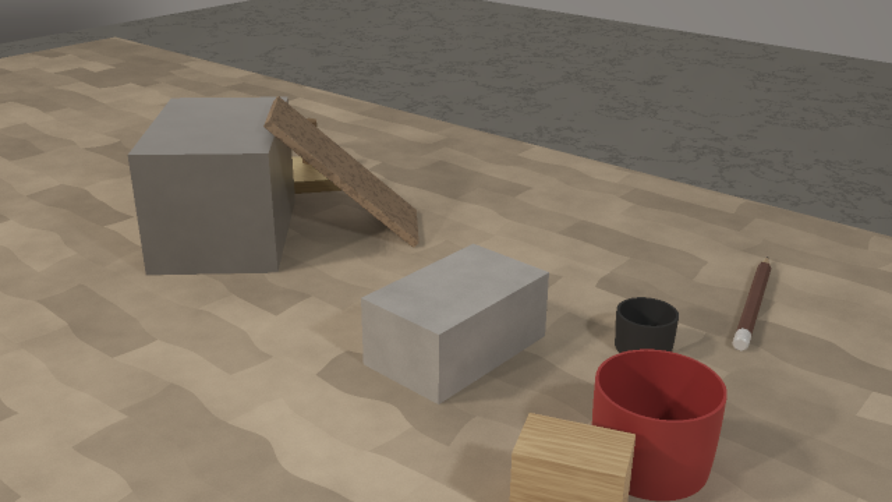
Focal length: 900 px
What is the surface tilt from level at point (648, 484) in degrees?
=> 85
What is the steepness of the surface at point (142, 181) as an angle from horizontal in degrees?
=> 90
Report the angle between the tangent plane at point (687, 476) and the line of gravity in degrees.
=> 4
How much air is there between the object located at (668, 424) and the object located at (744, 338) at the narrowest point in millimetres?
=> 99
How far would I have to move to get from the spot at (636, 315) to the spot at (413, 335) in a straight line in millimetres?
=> 153
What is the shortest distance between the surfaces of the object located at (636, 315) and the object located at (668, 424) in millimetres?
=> 62
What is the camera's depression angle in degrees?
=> 26
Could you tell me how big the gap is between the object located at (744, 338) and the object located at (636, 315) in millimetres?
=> 36
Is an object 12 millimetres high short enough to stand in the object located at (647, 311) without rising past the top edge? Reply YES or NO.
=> YES
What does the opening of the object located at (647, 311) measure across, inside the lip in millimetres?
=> 34
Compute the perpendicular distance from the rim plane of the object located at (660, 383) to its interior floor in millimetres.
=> 43
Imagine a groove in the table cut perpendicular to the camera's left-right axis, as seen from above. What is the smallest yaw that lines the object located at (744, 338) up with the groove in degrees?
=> 24
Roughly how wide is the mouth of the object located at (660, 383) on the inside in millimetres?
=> 59
